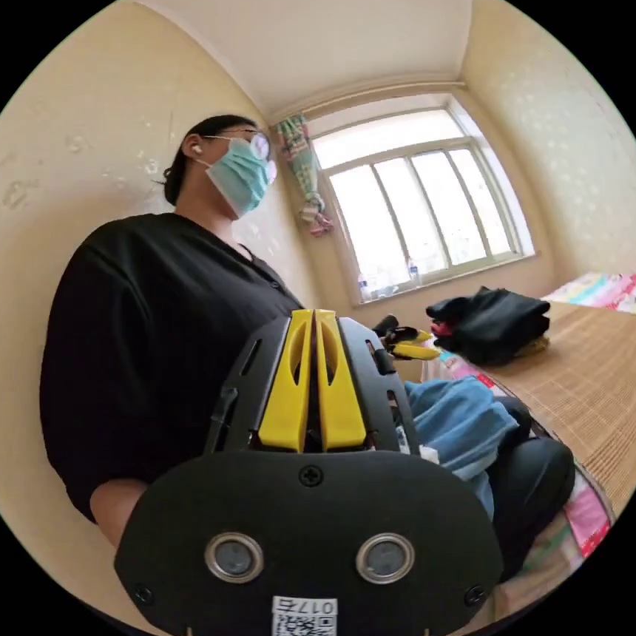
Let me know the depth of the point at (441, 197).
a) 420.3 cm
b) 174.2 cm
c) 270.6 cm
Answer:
b
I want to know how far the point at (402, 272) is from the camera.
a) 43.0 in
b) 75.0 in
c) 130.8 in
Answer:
b
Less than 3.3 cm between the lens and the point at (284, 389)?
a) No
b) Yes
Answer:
a
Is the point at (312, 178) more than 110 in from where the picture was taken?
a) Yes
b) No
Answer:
b
